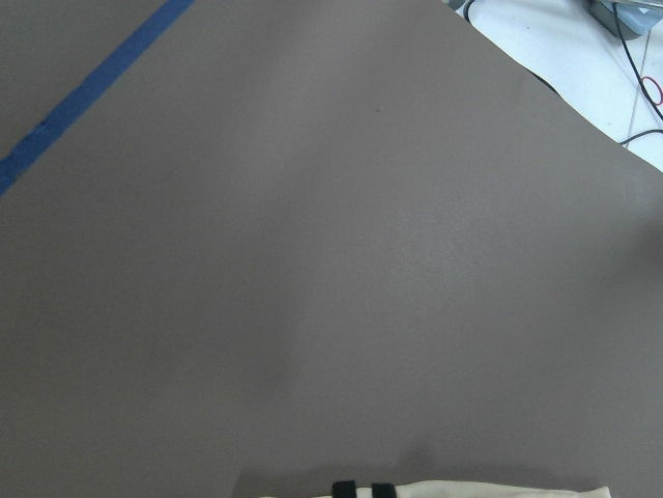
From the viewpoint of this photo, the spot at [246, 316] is 0.23 metres away.
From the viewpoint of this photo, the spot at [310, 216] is 0.26 metres away.
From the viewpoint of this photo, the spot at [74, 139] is 0.22 metres away.
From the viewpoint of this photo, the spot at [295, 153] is 0.27 metres away.
